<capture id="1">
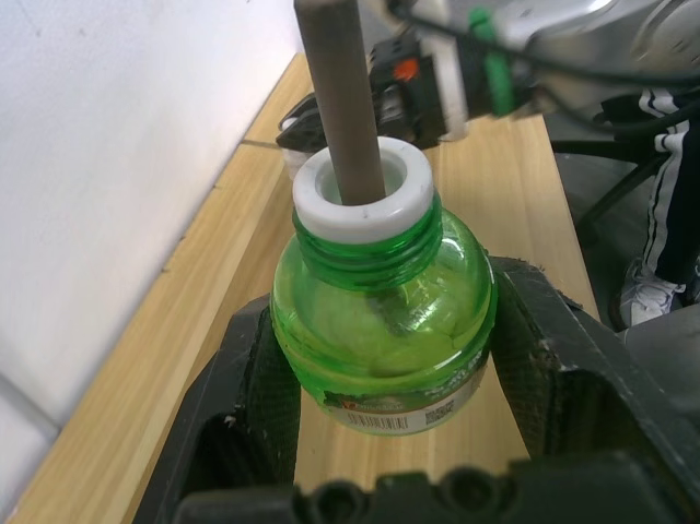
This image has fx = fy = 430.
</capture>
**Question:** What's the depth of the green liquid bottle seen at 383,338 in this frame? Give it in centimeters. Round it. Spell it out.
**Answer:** seven centimetres

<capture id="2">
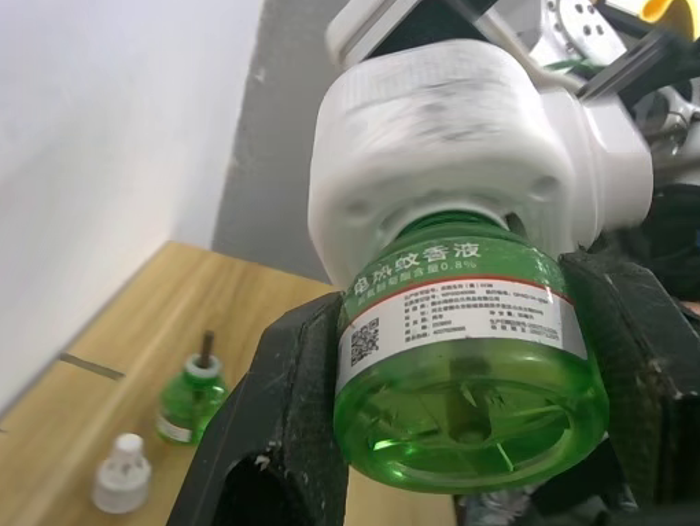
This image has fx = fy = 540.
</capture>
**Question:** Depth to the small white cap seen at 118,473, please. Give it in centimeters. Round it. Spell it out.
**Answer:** twenty-seven centimetres

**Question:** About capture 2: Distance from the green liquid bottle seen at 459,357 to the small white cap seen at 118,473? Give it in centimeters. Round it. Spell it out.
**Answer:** twenty-seven centimetres

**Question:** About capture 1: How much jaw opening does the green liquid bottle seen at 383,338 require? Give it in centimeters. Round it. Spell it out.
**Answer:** four centimetres

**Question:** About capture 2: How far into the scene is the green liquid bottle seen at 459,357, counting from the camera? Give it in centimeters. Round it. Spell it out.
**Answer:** seven centimetres

